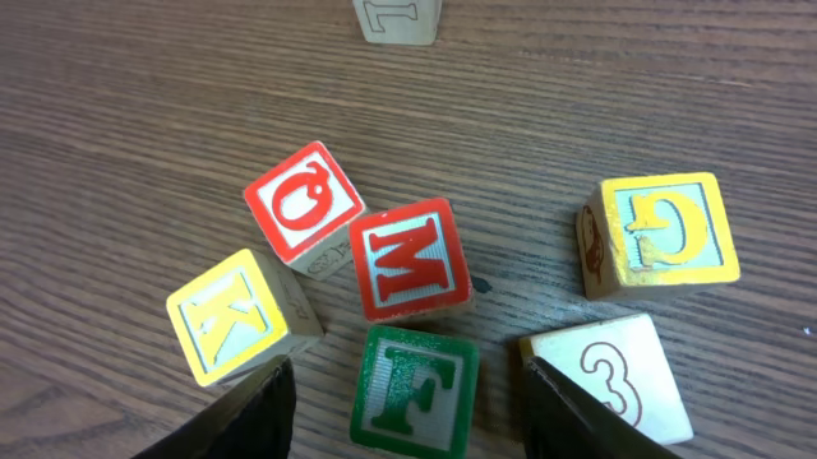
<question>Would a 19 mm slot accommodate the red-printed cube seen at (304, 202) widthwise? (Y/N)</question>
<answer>N.</answer>
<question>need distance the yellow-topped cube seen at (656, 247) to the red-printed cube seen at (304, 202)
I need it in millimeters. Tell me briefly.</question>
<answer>About 97 mm apart.</answer>
